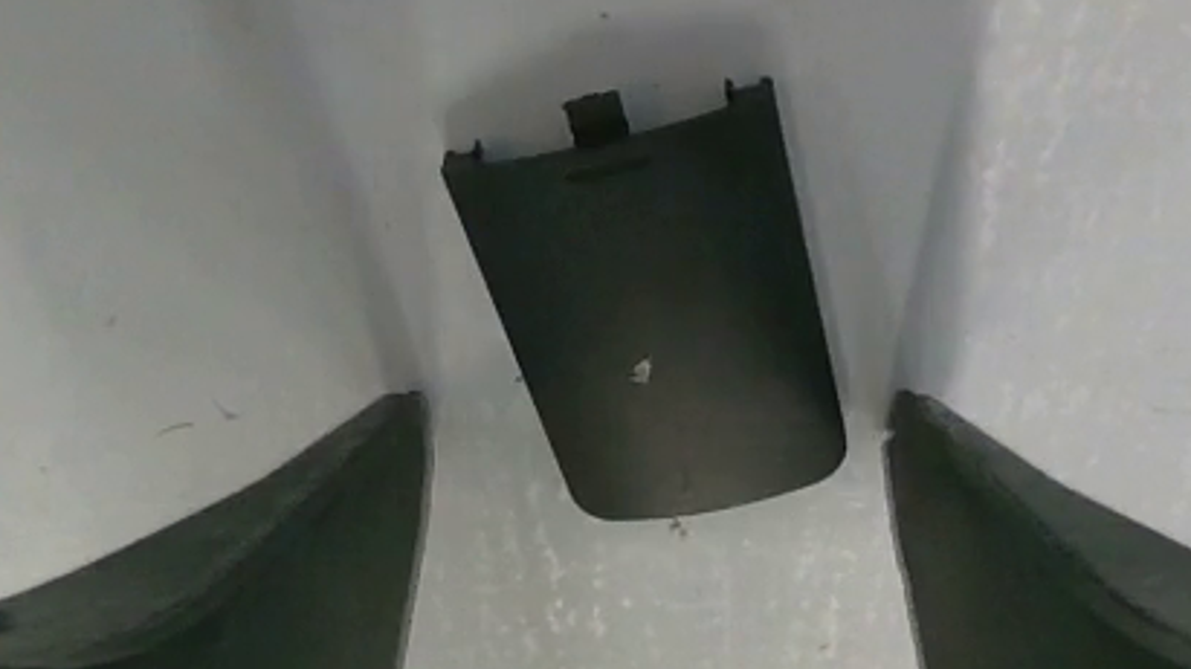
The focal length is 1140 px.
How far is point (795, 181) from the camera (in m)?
0.13
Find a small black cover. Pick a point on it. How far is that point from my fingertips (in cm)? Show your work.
Where the fingertips would meet: at (655, 419), depth ≈ 14.9 cm
Small black cover: at (641, 256), depth ≈ 13.0 cm
Forward = object depth - fingertip depth = 13.0 - 14.9 = -1.9 cm
Right of the fingertips ≈ -0.1 cm
Down from the fingertips ≈ -2.1 cm
Straight-line distance = √(forward² + right² + down²) = √((-1.9)² + (-0.1)² + (-2.1)²) = 2.8 cm
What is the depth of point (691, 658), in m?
0.18
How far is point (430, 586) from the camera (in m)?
0.17
